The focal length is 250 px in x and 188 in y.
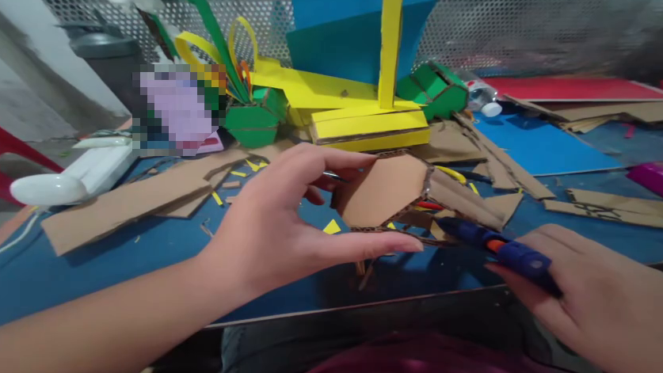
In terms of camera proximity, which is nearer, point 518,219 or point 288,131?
point 518,219

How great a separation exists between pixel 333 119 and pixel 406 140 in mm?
118

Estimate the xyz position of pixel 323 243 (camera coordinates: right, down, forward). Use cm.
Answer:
(-0.4, 4.5, 15.0)

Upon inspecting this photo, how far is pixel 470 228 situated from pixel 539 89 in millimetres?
628

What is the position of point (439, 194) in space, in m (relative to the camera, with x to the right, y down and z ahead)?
(0.063, 0.006, 0.145)

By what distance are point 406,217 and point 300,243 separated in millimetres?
161

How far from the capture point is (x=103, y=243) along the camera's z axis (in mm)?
286

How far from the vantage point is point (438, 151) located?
40.9 cm

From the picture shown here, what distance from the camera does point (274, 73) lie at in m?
0.49

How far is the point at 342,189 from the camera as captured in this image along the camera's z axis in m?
0.19

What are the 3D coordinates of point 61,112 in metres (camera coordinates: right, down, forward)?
(-1.817, -0.663, 1.742)

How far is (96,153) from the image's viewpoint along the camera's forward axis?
397 mm

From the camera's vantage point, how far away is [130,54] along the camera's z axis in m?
0.43

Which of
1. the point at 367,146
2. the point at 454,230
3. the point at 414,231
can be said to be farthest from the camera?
the point at 367,146

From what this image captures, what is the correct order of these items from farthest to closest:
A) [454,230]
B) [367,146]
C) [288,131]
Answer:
1. [288,131]
2. [367,146]
3. [454,230]

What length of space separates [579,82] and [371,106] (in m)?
0.60

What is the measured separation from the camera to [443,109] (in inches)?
19.87

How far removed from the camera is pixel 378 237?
5.82 inches

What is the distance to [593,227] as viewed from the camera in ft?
0.95

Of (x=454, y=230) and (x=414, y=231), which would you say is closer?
(x=454, y=230)

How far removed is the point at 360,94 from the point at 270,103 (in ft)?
0.68

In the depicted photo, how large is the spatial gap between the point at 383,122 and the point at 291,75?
10.49 inches
